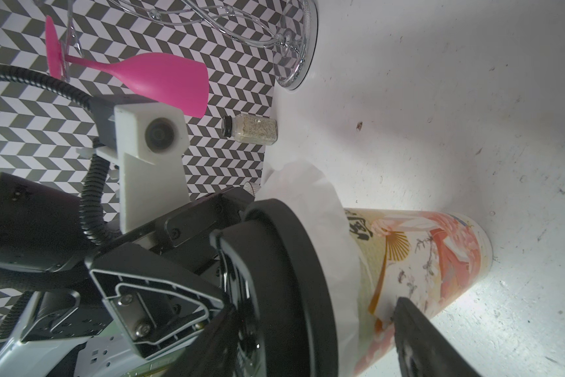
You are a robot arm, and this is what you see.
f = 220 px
The gripper is lined up with the cup once it moves 6.7 cm to the right and 0.7 cm up.
For alignment with the black lid seen at x=229, y=124, the direction of travel is left.
For the fingertips to be even with the cup, the arm must advance 2.6 cm.
